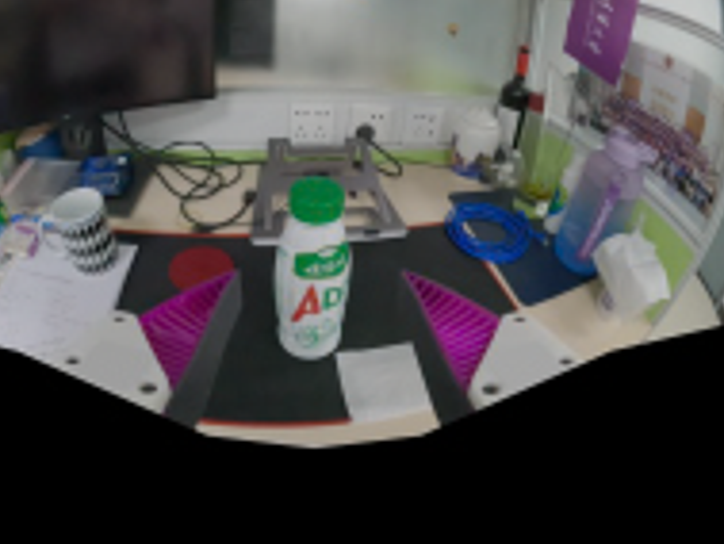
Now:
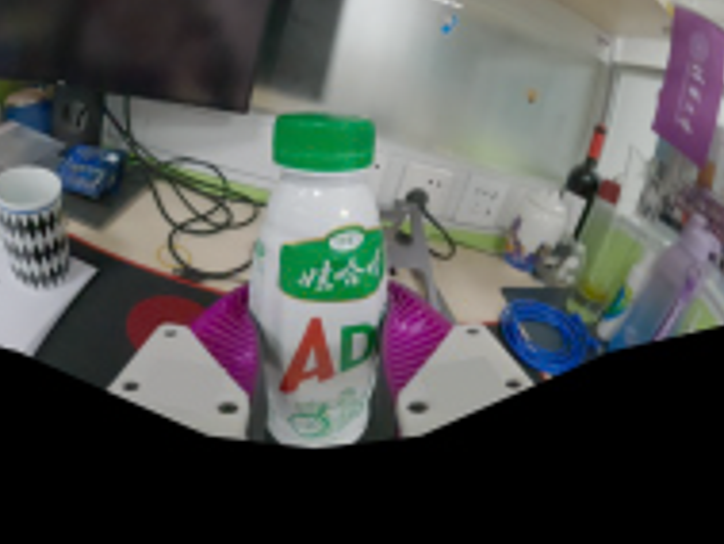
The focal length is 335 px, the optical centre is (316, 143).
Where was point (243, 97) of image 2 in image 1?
[208, 86]
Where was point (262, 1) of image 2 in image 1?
[206, 10]
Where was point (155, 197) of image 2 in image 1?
[161, 179]
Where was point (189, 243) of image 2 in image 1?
[197, 206]
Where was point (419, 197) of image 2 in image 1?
[366, 132]
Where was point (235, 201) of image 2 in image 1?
[223, 165]
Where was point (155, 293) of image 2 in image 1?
[183, 249]
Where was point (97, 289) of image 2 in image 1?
[142, 259]
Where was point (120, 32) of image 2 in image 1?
[102, 64]
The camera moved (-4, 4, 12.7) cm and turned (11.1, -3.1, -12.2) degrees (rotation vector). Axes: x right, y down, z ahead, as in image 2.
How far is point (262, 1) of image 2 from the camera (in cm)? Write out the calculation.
Match in image 1: (206, 10)
Lens distortion: too large to triangulate
Estimated depth ≈ 41.4 cm
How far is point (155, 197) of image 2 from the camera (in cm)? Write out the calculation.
Match in image 1: (161, 179)
Lens distortion: too large to triangulate
Estimated depth ≈ 45.8 cm
